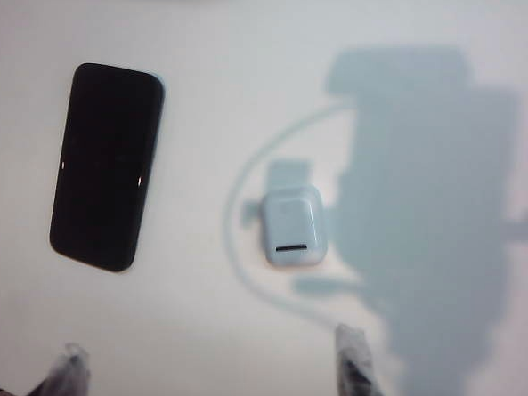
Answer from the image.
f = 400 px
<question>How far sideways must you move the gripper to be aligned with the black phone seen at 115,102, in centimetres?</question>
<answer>10.5 centimetres to the left</answer>
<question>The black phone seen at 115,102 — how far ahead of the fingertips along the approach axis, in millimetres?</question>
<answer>262 millimetres</answer>
